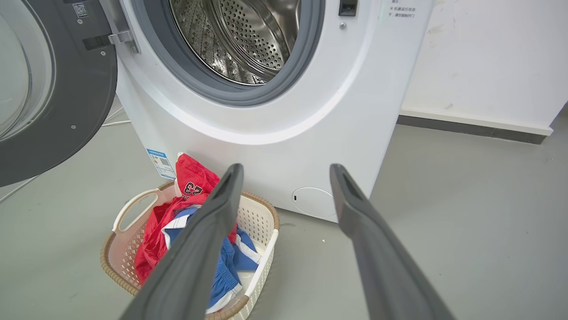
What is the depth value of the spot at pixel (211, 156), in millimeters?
Somewhere near 539 mm.
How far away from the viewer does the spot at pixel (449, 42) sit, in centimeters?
The depth is 71.7 cm.
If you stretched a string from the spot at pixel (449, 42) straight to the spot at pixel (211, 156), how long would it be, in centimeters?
The distance is about 85.3 cm.
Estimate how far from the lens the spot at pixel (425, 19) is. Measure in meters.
Its depth is about 0.247 m.
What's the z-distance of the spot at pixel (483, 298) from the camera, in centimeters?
Looks like 43.3 cm.
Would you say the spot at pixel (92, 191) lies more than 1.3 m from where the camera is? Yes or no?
No
